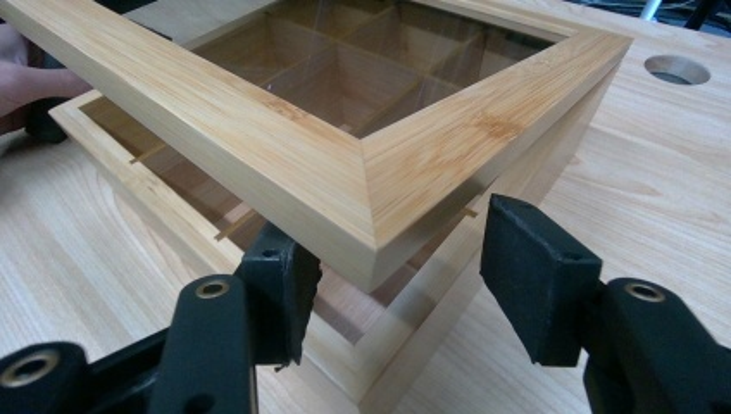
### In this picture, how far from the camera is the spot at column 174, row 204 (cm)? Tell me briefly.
Somewhere near 15.7 centimeters.

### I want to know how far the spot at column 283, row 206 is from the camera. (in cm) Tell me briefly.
Depth: 7.7 centimeters.

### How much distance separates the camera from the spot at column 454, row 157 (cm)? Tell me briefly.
Roughly 8.8 centimeters from the viewpoint.

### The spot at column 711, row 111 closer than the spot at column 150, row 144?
no

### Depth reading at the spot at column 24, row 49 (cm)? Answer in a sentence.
The spot at column 24, row 49 sits about 27.1 centimeters away.

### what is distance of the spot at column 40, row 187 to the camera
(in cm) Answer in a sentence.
That's 27.6 centimeters.

